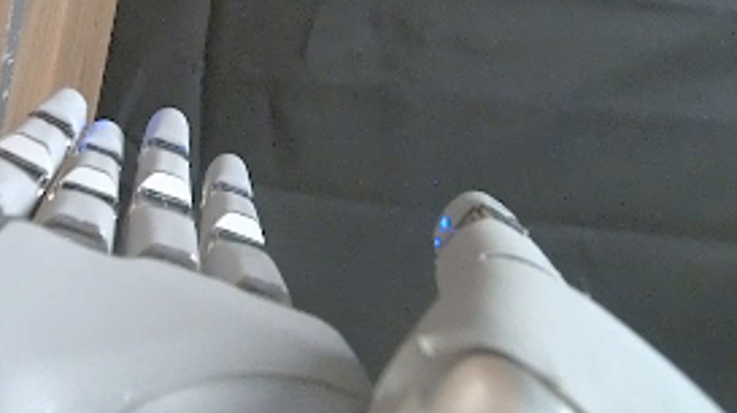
What's the camera's distance to the spot at column 724, row 33 (centimeters)?
=> I'd estimate 61.8 cm.
Estimate the camera's range to the spot at column 349, row 36. [centimeters]
=> About 53.4 cm from the camera.
What's the distance between the spot at column 349, row 36 and the spot at column 525, row 160 (centimeters)?
=> I get 19.1 cm.
Less than 29 cm from the camera: is that where the spot at column 649, row 114 is? (yes/no)
=> No.
Report the depth value at the spot at column 525, row 160. [centimeters]
=> I'd estimate 59.6 cm.
please estimate depth for the spot at column 546, row 109
[centimeters]
=> Roughly 59.1 cm.
